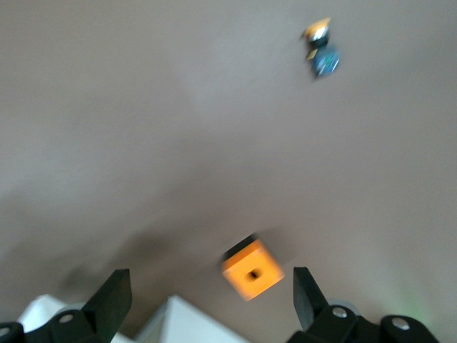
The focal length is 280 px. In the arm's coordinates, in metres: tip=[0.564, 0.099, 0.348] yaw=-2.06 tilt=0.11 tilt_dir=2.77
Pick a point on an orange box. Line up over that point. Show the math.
Orange box: at (250, 268)
Going straight down, the gripper lands at: (219, 162)
Error right in the image ≈ 0.052 m
Error up in the image ≈ -0.184 m
Image right, in the arm's axes = (cos(yaw), sin(yaw)) = (cos(-2.06), sin(-2.06)) = (-0.470, -0.883)
Image up, in the arm's axes = (-sin(yaw), cos(yaw)) = (0.883, -0.470)
Move = error right * image right + error up * image up = 0.052 * (-0.470, -0.883) + (-0.184) * (0.883, -0.470) = (-0.187, 0.041) m
Goal = tip + move = (0.564, 0.099) + (-0.187, 0.041) = (0.377, 0.140) m
Distance to move = sqrt((-0.187)^2 + 0.041^2) = 0.191 m
Lined up to begin with (within 0.02 m)? 0.191 >= 0.02, so no
